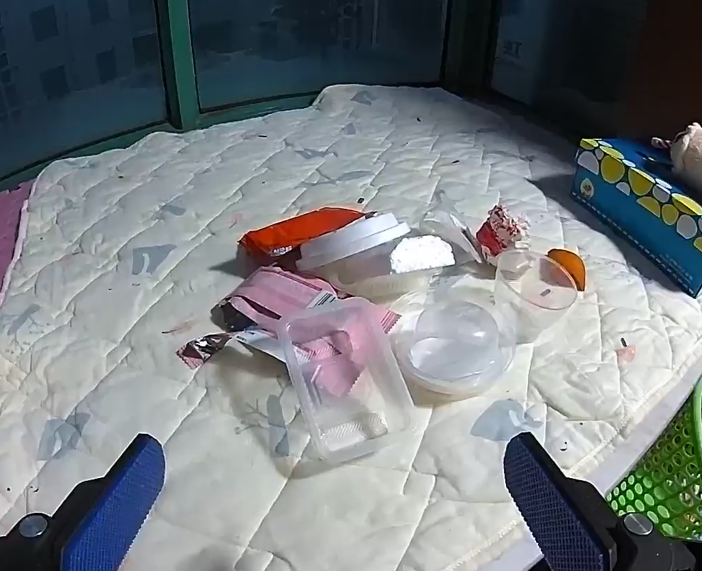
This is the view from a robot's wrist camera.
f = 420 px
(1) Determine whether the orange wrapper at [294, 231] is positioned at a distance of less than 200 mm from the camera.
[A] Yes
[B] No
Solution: B
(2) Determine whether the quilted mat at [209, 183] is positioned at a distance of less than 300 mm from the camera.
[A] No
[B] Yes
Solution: A
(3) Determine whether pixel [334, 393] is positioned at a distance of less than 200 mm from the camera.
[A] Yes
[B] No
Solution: B
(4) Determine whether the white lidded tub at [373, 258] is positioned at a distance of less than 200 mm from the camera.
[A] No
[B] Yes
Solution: A
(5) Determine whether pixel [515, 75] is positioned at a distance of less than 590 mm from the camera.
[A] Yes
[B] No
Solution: B
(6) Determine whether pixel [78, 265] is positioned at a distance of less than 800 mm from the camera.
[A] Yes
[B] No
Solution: A
